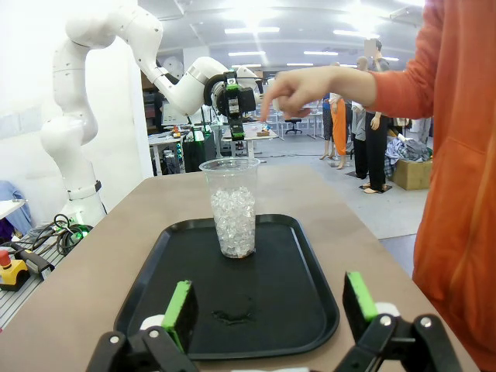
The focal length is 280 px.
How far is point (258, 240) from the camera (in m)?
0.469
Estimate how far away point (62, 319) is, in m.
0.298
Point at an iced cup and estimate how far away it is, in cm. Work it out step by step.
Location: (233, 204)
Edges: (226, 255), (230, 157)
Span in the image = √((230 - 226)² + (255 - 157)²) = 98 px
Physical span ≈ 15.2 cm
Distance = focal length · physical span / span in the image = 280 · 15.2 / 98 = 43.4 cm
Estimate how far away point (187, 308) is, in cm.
12.5
